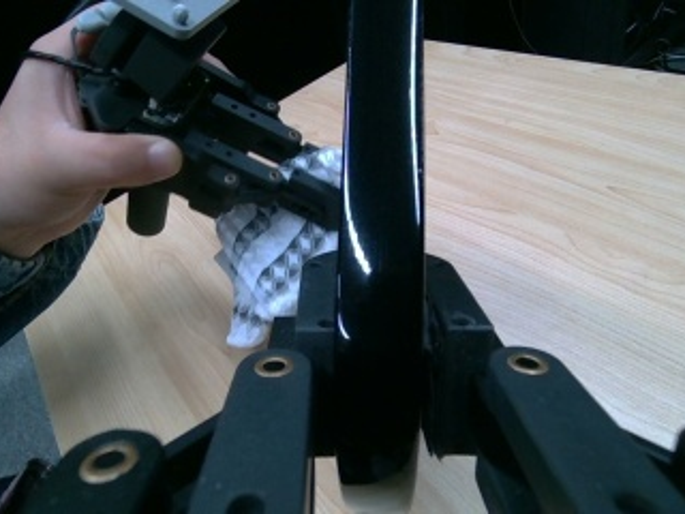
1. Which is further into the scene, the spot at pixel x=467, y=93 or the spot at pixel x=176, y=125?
I think the spot at pixel x=467, y=93.
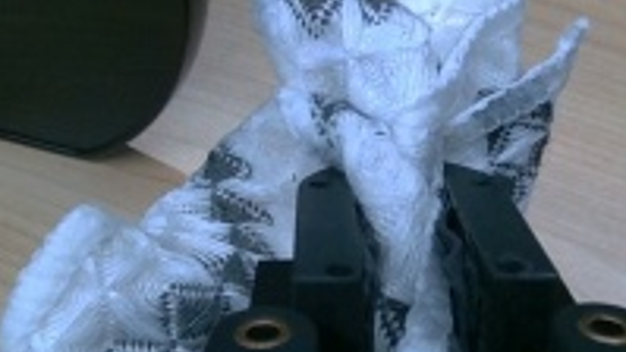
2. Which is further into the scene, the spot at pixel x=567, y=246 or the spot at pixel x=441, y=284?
I think the spot at pixel x=567, y=246.
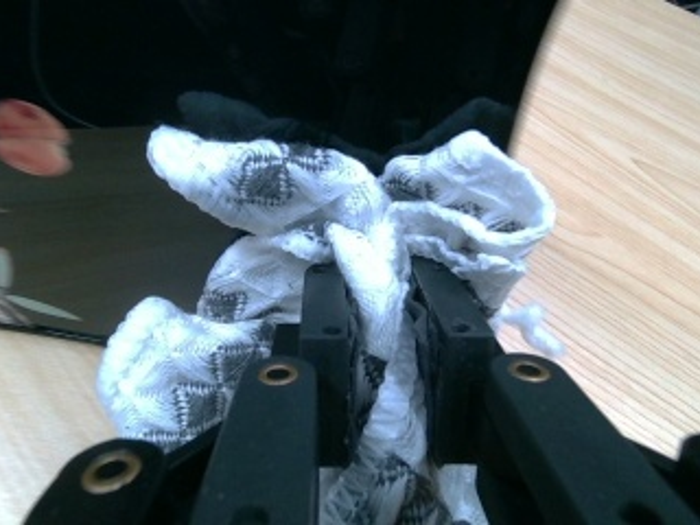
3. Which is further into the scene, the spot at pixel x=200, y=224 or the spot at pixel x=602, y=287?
I think the spot at pixel x=602, y=287.
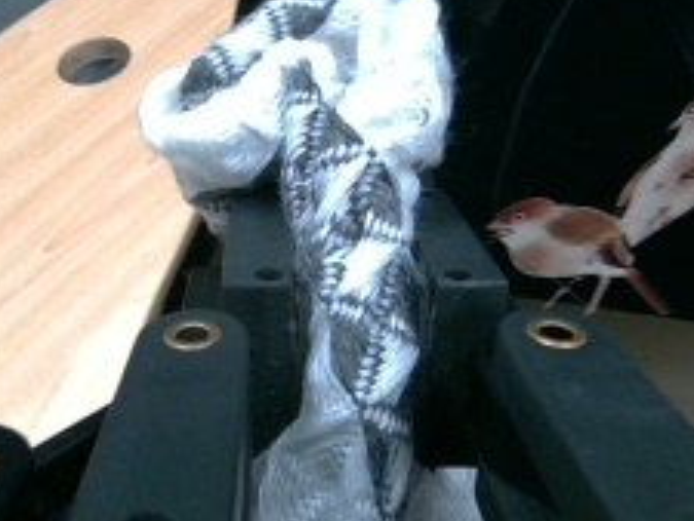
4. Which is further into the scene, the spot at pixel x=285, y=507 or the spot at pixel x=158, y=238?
I think the spot at pixel x=158, y=238.
